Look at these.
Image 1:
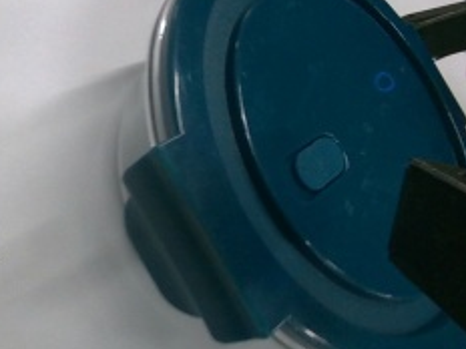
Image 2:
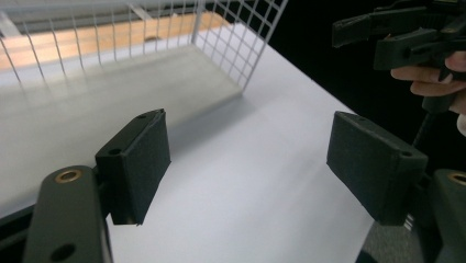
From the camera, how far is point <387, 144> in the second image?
about 7.7 centimetres
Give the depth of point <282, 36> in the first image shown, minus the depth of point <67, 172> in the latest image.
6.8 centimetres
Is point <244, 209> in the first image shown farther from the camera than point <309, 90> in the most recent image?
no
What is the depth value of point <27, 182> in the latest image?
about 23.8 centimetres
